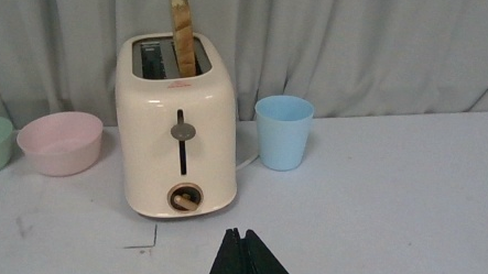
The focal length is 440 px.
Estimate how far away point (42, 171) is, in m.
0.590
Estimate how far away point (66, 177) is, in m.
0.596
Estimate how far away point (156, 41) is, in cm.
59.3
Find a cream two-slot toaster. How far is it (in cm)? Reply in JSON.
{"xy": [175, 120], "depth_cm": 44.3}
